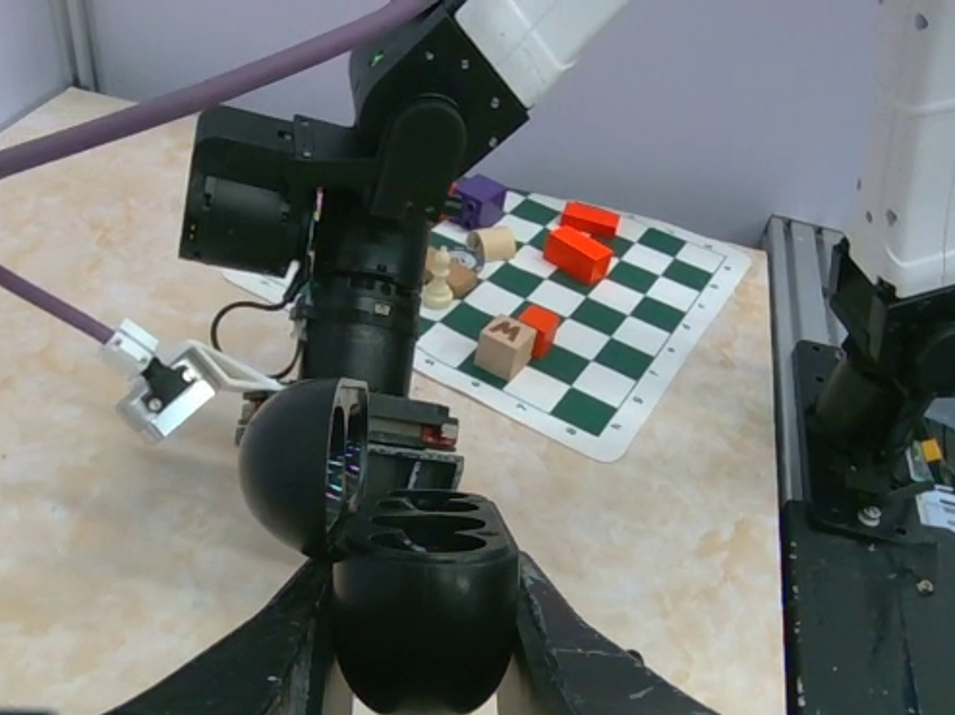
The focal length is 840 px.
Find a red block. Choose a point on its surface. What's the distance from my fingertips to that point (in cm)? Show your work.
Where the fingertips would meet: pixel (421, 572), depth ≈ 14.9 cm
Red block: pixel (575, 252), depth ≈ 68.9 cm
Forward = object depth - fingertip depth = 68.9 - 14.9 = 54.0 cm
Right of the fingertips ≈ 12.7 cm
Down from the fingertips ≈ -19.4 cm
Distance = √(forward² + right² + down²) = √(54.0² + 12.7² + (-19.4)²) = 58.8 cm
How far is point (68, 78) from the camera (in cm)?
87.7
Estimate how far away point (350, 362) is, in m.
0.395
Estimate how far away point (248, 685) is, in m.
0.085
